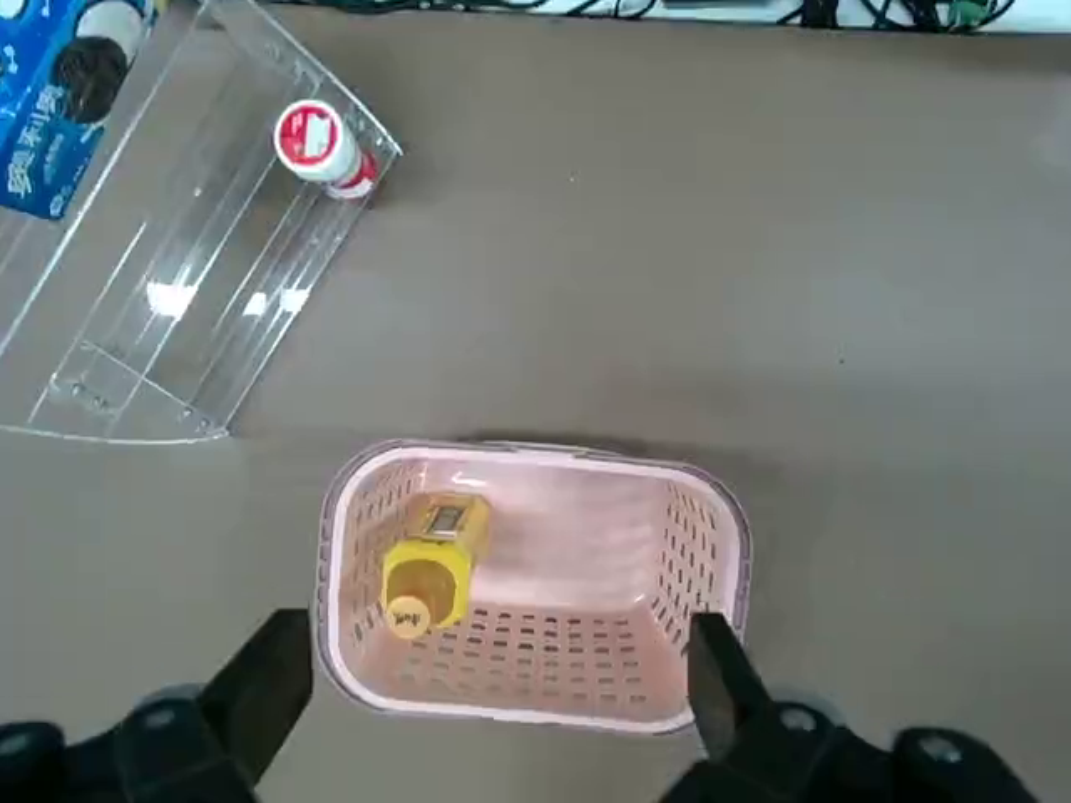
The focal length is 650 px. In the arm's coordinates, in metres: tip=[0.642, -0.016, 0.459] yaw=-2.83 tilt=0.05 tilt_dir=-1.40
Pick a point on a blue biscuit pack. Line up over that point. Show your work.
Blue biscuit pack: pixel (69, 51)
Where the gripper would land: (530, 452)
Error right in the image ≈ -0.246 m
Error up in the image ≈ 0.232 m
Image right, in the arm's axes = (cos(yaw), sin(yaw)) = (cos(-2.83), sin(-2.83)) = (-0.952, -0.307)
Image up, in the arm's axes = (-sin(yaw), cos(yaw)) = (0.307, -0.952)
Move = error right × image right + error up × image up = -0.246 × (-0.952, -0.307) + 0.232 × (0.307, -0.952) = (0.305, -0.145) m
New position = tip + move = (0.642, -0.016) + (0.305, -0.145) = (0.947, -0.161) m
Length of the move = √(0.305² + (-0.145)²) = 0.338 m
Lined up before moving (within 0.02 m)? 0.338 ≥ 0.02, so no
